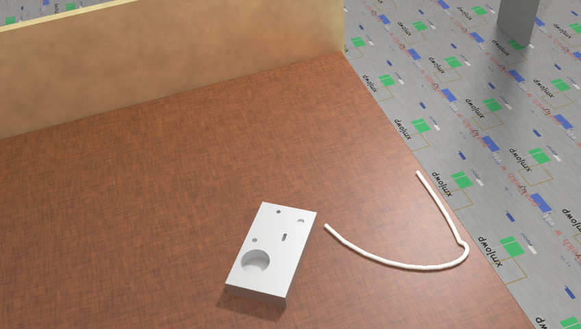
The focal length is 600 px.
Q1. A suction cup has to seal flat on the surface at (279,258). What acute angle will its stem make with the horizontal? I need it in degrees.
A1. 90°

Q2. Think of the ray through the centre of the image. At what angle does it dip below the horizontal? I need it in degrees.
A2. 45°

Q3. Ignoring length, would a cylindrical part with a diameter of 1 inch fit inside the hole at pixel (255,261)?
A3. yes

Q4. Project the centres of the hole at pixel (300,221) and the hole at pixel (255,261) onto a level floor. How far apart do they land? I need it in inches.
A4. 4 inches

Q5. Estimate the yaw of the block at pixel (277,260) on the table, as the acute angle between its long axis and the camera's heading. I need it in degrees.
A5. 22°

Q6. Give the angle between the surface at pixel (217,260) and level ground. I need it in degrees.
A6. 0°

